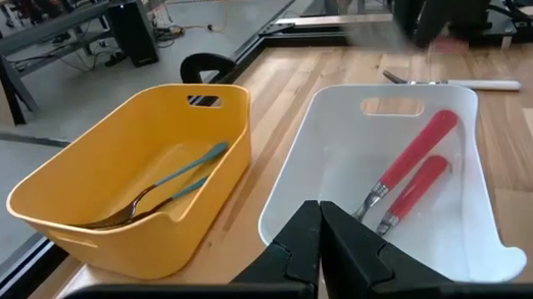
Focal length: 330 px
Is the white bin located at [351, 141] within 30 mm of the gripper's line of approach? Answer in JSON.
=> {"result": false}
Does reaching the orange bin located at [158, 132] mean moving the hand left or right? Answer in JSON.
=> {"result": "left"}
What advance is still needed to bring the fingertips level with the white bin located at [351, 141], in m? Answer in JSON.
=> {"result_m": 0.230}
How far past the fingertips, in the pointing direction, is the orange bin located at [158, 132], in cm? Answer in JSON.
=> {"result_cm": 28.6}
